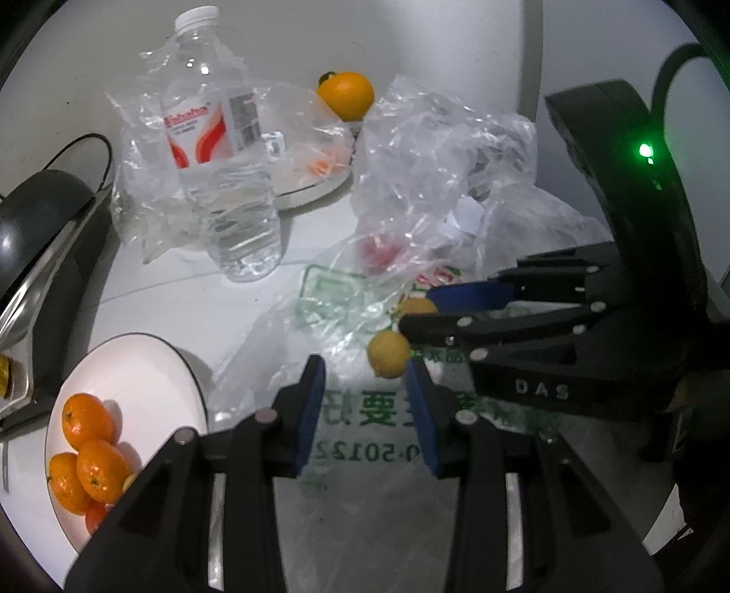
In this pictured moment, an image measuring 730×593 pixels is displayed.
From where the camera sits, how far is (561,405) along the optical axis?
68 mm

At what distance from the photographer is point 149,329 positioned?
191mm

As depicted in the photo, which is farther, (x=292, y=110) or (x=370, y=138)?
(x=292, y=110)

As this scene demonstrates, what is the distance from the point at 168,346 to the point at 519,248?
0.836 feet

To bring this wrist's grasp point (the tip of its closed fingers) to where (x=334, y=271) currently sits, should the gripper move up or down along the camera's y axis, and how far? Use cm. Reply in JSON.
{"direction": "up", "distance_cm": 5.1}

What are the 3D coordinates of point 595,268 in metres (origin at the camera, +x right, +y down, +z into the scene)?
(0.120, -0.014, 0.107)

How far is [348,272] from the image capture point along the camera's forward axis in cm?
19.3

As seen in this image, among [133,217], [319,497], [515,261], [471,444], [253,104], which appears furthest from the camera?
[133,217]

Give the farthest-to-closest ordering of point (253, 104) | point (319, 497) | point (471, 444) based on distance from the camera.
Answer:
point (253, 104) > point (319, 497) > point (471, 444)

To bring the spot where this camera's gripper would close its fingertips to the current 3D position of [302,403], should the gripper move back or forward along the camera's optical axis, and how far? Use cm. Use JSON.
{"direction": "back", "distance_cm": 4.4}

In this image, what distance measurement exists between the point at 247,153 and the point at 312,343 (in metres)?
0.134

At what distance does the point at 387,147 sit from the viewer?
17.1cm

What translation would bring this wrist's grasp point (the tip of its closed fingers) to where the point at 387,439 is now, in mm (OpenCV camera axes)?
(13, 43, 5)

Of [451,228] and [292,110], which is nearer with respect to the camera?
[451,228]

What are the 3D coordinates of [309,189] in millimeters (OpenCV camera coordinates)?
(-55, -110, 272)

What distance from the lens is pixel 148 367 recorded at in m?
0.144

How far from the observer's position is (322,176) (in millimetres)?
274

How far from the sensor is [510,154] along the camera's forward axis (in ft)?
0.530

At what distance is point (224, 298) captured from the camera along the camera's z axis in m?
0.214

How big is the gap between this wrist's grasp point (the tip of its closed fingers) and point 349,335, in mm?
47

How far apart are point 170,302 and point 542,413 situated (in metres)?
0.303

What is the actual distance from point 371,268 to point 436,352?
7.1cm

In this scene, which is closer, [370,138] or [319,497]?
[319,497]

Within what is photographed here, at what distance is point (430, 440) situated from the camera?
0.240 ft

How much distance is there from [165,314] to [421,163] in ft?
0.794

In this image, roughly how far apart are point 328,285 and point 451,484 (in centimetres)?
14.4

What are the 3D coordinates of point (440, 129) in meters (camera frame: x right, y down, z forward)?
(0.054, -0.115, 0.164)
